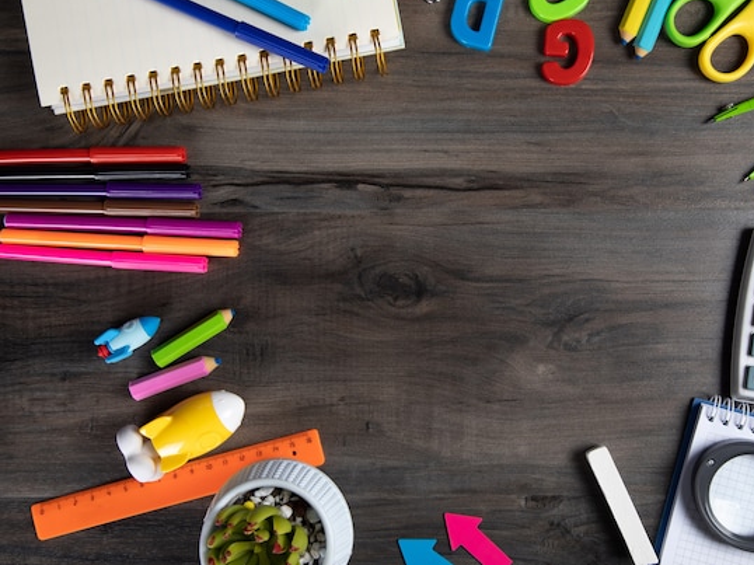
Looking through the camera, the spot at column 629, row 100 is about 63.4 centimeters away.
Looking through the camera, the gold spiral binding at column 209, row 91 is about 63.8 centimeters away.
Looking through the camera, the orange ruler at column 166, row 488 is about 64.3 centimeters away.
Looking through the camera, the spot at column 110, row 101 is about 63.3 centimeters away.
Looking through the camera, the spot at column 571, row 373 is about 63.9 centimeters away.
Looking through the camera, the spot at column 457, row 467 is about 64.2 centimeters away.
